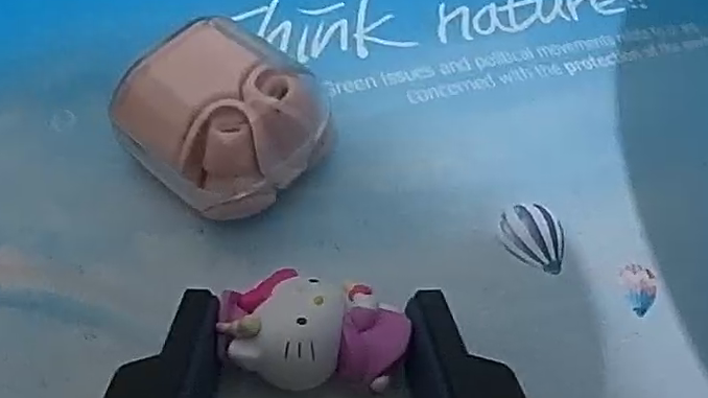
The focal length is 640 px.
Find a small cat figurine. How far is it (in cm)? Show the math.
Location: (309, 334)
Endpoints: (300, 389), (323, 282)
Apparent size = sqrt((323 - 300)^2 + (389 - 282)^2) = 109 px
True size: about 2.0 cm
Depth = focal length * true size / apparent size = 640 * 2.0 / 109 = 11.7 cm
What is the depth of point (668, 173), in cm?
15.2
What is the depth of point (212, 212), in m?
0.14
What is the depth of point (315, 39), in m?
0.18
